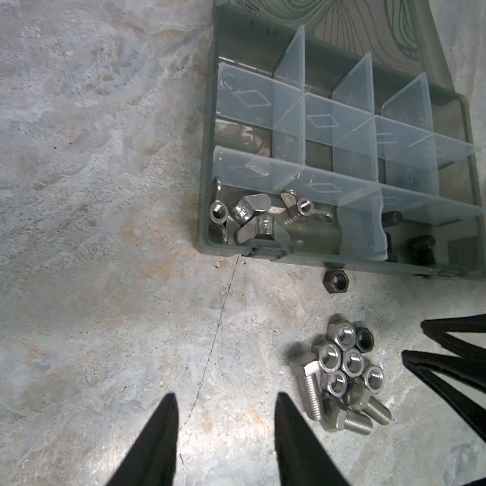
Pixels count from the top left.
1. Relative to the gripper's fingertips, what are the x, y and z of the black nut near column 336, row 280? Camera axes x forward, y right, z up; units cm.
18.0, 11.0, 2.1
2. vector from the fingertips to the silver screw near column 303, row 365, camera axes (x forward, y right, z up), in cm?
13.3, 6.5, -3.9
